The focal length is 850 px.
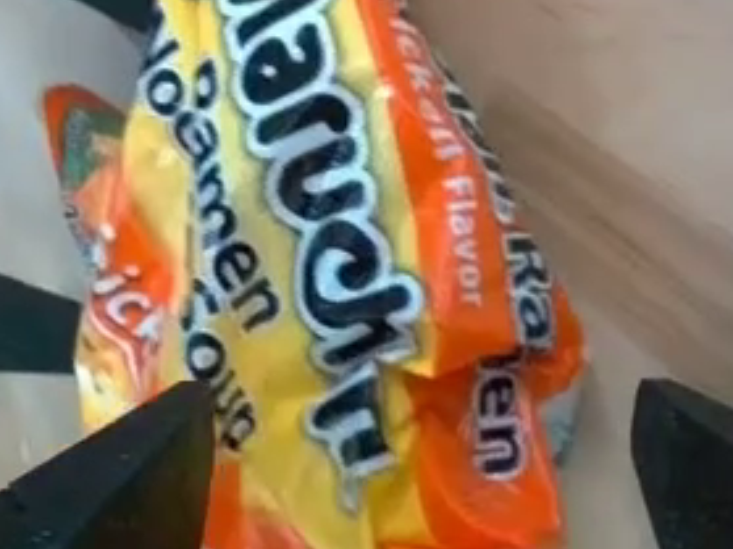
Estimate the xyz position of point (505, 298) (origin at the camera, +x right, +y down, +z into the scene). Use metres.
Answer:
(0.016, 0.003, 0.102)

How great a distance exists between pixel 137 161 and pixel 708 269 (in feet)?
0.268

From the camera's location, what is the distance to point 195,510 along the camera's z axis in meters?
0.097

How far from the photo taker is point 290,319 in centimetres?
10.9

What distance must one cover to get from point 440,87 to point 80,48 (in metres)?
0.155

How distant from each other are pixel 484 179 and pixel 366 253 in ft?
0.057

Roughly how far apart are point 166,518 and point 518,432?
4.3 cm

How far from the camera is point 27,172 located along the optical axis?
26.4 centimetres

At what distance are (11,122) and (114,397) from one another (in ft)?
0.549

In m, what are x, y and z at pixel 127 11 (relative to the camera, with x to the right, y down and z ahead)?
(-0.047, -0.051, 0.167)

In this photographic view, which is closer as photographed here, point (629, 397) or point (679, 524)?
point (679, 524)

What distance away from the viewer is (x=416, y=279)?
102mm

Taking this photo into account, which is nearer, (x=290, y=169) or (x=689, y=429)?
(x=689, y=429)

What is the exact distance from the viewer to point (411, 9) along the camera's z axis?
142 millimetres

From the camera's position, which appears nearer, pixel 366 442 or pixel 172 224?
pixel 366 442

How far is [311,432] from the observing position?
0.351 ft

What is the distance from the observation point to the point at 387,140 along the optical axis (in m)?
0.106

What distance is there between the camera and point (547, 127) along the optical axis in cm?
12.3

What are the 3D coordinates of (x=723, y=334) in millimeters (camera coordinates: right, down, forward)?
(44, 7, 105)

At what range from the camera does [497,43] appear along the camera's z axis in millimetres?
129
